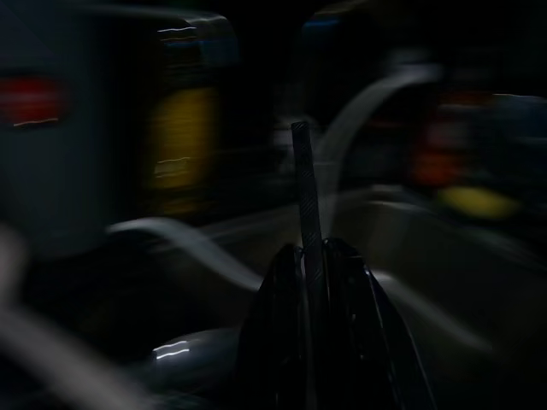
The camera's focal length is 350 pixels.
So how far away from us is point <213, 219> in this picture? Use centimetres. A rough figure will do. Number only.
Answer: 48
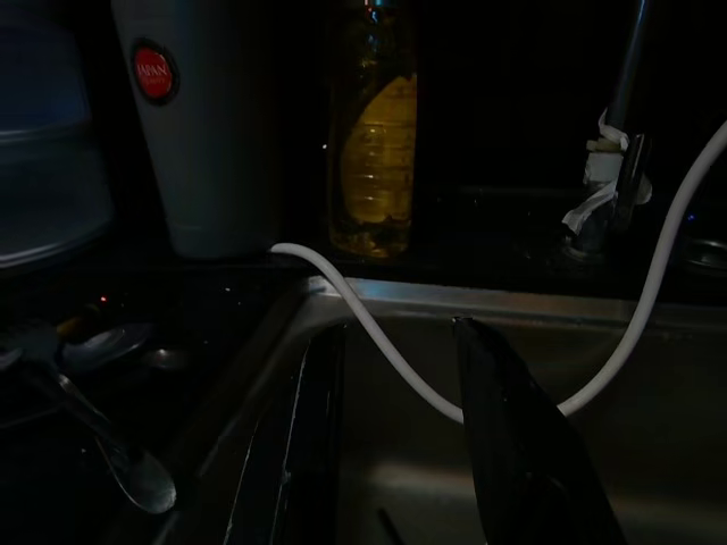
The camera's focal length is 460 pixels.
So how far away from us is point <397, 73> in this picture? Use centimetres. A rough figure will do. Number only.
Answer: 38
